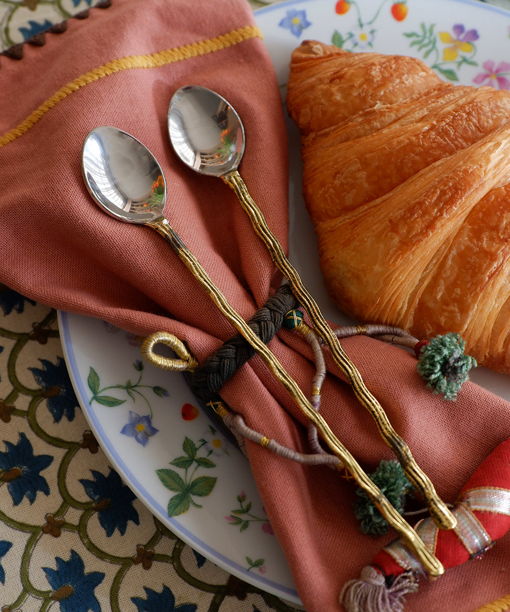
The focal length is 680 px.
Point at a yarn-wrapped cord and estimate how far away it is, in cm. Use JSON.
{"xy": [240, 346], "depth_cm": 19.2}
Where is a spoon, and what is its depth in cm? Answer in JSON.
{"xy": [146, 205], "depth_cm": 21.0}
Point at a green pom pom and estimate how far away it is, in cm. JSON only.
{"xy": [389, 489], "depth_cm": 17.8}
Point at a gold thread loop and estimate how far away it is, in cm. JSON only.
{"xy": [168, 361], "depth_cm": 19.0}
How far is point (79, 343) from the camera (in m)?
0.21
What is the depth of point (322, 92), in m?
0.23
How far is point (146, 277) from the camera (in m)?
0.20
